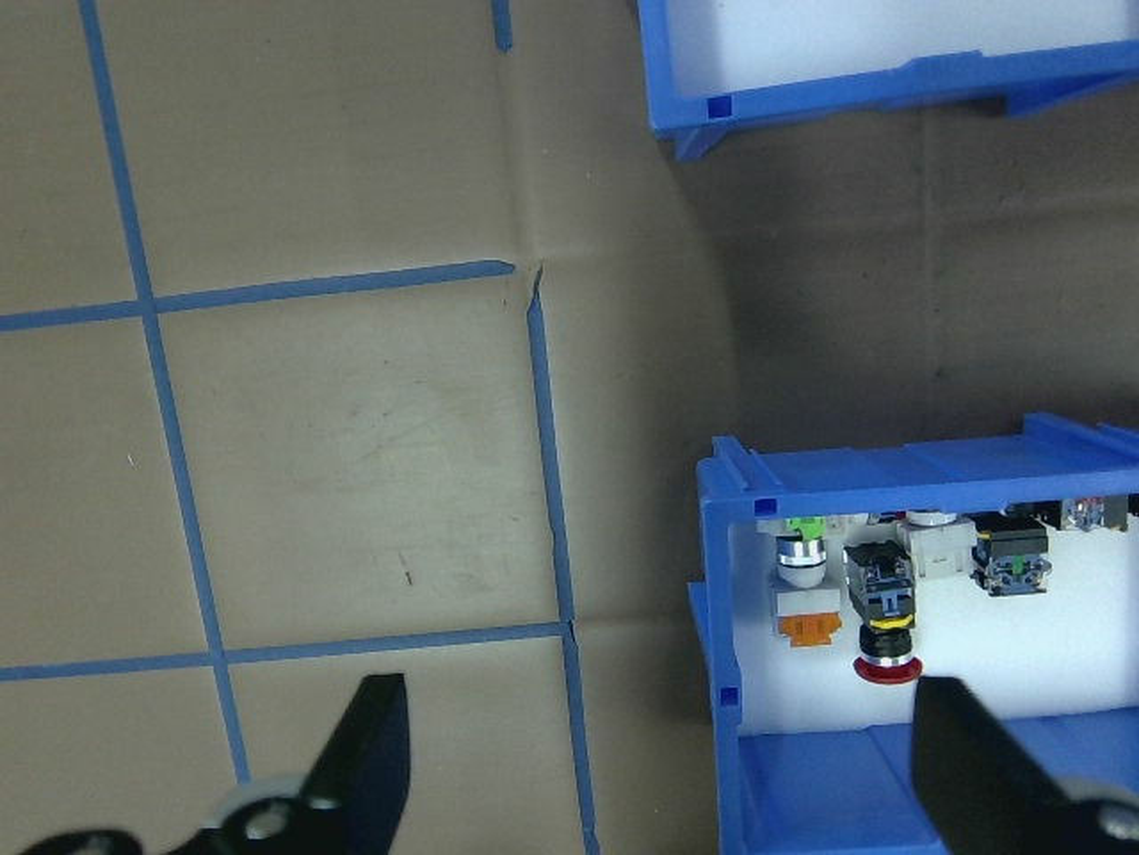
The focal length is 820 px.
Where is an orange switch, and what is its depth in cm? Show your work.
Pixel: (808, 631)
Opposite edges: (780, 632), (839, 628)
Size in the image = √((839 − 780)² + (632 − 628)²) = 59 px
Physical size ≈ 3.3 cm
Distance = focal length × physical size ÷ size in the image = 820 × 3.3 ÷ 59 = 45.9 cm
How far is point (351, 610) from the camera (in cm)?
54.9
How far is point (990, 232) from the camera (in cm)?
48.2
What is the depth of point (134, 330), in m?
0.516
